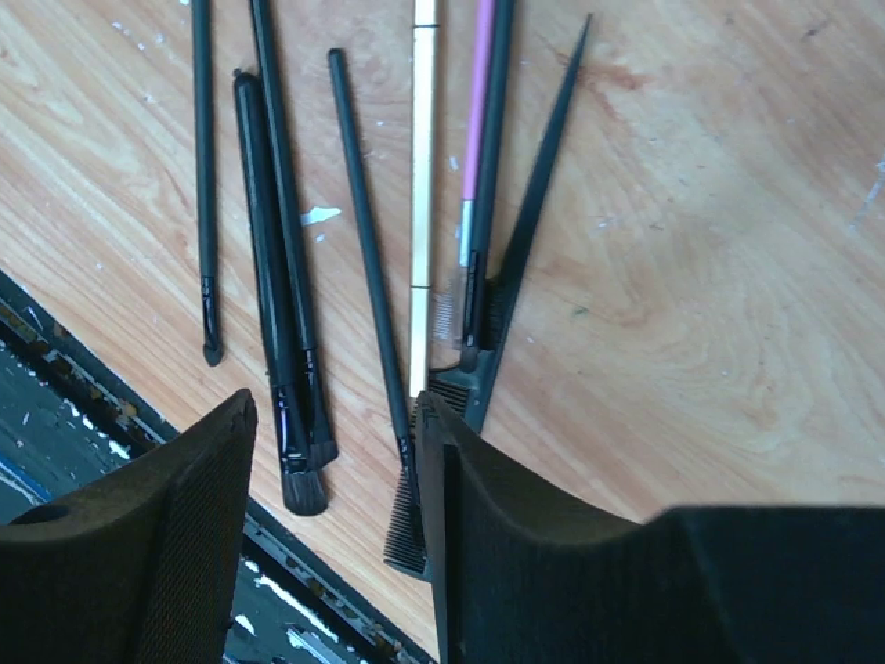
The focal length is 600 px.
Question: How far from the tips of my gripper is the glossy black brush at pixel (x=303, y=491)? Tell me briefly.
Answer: I estimate 0.099 meters.

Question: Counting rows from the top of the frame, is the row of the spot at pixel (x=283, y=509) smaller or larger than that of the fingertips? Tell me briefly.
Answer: The row number is larger for the spot at pixel (x=283, y=509).

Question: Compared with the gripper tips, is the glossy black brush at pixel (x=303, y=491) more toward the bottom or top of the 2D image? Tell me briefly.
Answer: The glossy black brush at pixel (x=303, y=491) is closer to the bottom edge than the gripper tips.

